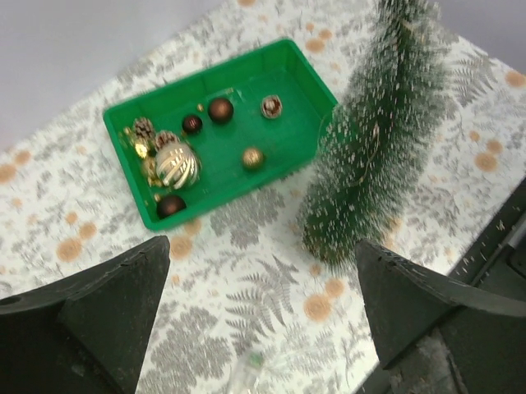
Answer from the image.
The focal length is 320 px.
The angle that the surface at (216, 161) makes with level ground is 0°.
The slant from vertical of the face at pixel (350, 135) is 28°.
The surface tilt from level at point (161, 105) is 83°.
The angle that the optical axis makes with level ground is 69°.
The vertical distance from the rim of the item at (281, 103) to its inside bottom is 0.059 m.
